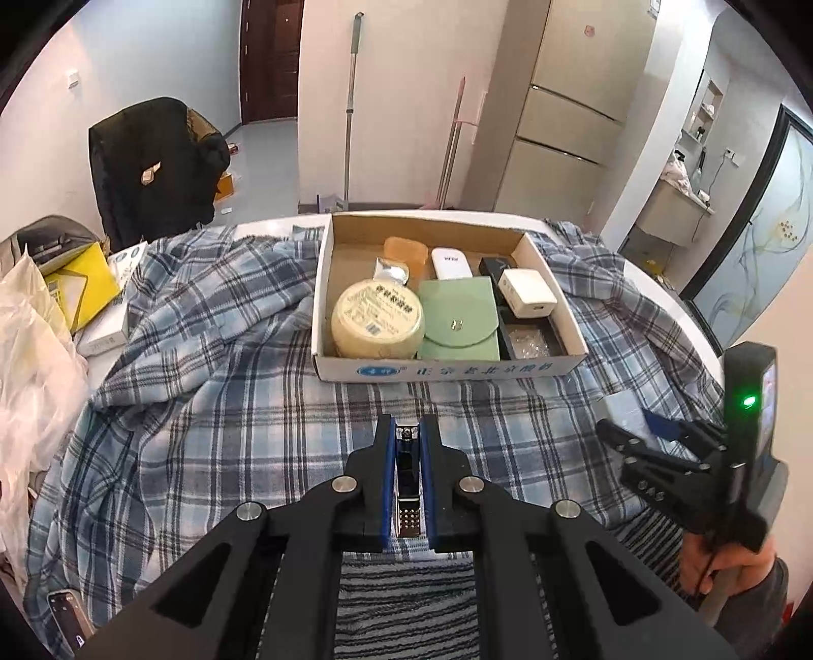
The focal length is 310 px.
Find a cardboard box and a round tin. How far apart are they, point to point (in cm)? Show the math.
Cardboard box: pixel (447, 367), depth: about 23.7 cm
Round tin: pixel (377, 319), depth: about 22.8 cm
Gap across the image: about 6.4 cm
Depth gap = 23.7 - 22.8 = 0.9 cm
Distance = sqrt(gap across the image^2 + depth gap^2) = sqrt(6.4^2 + 0.9^2) = 6.5 cm
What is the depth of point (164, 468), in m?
0.171
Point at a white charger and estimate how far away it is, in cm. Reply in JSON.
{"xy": [527, 291], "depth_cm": 28.8}
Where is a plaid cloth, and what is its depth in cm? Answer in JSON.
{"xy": [214, 422], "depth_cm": 21.1}
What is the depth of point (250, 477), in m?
0.192
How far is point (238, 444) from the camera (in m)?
0.205
